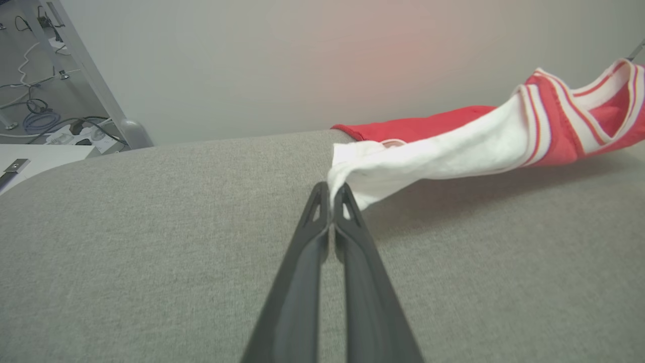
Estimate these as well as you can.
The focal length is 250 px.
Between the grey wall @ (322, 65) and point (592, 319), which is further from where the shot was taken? For point (592, 319) versus the grey wall @ (322, 65), the deeper object is the grey wall @ (322, 65).
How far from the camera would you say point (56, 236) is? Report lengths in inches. Point (56, 236) appears at a camera distance of 8 in.
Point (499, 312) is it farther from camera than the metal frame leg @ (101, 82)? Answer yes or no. no
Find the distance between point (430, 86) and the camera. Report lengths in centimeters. The range from the camera to point (430, 86) is 55 cm.
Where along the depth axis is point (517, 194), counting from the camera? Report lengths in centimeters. Seen from the camera, point (517, 194) lies at a depth of 25 cm.
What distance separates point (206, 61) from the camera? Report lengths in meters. In this image, the depth of point (206, 61) is roughly 0.43 m.
